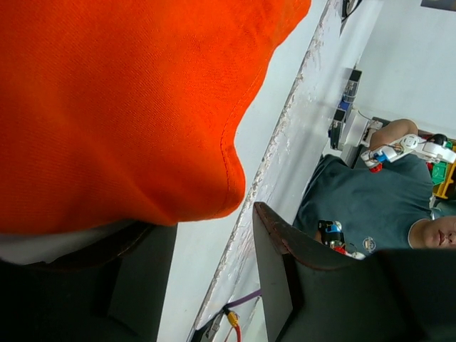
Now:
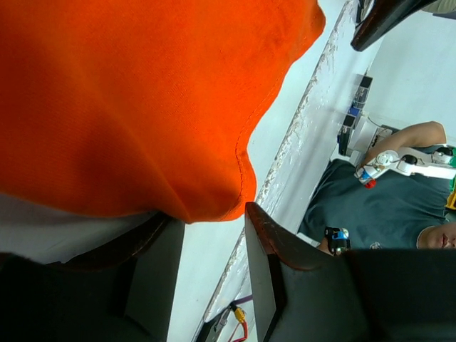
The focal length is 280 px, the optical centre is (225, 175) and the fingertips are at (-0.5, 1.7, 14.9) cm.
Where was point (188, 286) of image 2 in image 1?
[175, 297]
